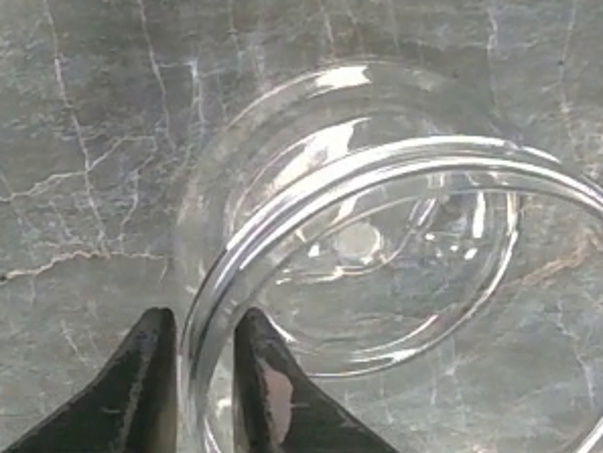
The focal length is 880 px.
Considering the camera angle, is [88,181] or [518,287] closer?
[88,181]

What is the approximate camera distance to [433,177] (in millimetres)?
190

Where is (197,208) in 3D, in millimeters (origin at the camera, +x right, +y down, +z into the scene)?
(-23, -4, 188)

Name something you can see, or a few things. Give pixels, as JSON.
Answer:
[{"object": "clear empty jar", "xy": [445, 269]}]

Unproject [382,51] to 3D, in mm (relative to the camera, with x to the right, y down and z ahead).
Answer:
(16, -35, 181)

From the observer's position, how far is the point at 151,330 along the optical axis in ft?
0.427

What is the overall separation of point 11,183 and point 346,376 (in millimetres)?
92

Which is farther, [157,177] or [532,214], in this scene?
[532,214]

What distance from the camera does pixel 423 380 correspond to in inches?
8.69

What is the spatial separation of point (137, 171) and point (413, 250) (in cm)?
6.4

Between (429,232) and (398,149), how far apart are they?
0.022 metres

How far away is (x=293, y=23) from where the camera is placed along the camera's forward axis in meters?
0.174

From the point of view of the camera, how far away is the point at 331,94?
0.599 ft

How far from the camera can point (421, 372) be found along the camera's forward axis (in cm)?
21.9

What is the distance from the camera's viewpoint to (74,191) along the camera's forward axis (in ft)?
0.592

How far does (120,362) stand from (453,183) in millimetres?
99

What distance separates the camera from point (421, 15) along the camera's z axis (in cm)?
17.9
